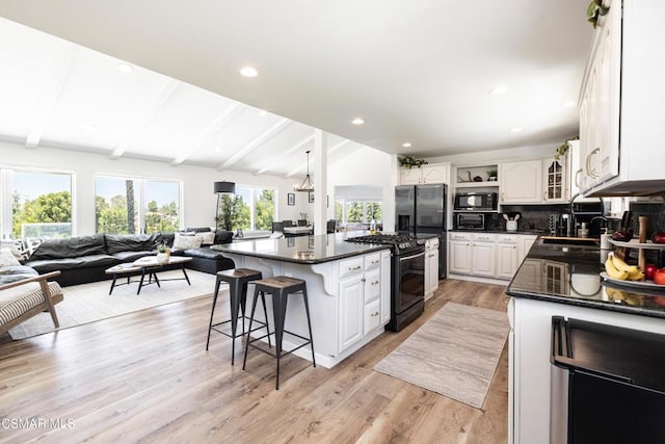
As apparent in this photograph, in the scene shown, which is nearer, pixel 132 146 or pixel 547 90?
pixel 547 90

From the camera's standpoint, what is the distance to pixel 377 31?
197cm

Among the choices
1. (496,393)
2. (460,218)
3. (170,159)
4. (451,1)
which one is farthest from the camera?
(170,159)

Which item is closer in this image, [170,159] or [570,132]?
[570,132]

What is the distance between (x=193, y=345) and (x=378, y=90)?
3.00 m

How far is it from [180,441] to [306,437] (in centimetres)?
69

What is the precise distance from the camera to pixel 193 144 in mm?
6633

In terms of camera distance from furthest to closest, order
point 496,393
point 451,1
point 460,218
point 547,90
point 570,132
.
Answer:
point 460,218
point 570,132
point 547,90
point 496,393
point 451,1

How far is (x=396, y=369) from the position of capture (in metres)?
2.41

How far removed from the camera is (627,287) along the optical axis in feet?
4.23

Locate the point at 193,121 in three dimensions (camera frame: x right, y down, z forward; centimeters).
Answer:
(-270, -196, 584)

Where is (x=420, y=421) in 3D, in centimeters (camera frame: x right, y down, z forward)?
(54, 122, 184)

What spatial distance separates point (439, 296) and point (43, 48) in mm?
5953

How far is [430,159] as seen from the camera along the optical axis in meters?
6.38

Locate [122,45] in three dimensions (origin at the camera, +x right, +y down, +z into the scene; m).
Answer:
(-1.44, -1.21, 2.06)

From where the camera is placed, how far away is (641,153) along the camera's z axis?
3.38 ft

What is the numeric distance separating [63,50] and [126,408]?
13.6ft

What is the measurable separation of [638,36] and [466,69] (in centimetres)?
160

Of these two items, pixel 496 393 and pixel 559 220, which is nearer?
pixel 496 393

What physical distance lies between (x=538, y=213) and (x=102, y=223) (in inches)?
338

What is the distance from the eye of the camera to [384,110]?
3.48 metres

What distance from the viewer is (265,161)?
8.66 meters

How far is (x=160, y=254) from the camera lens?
15.9 feet
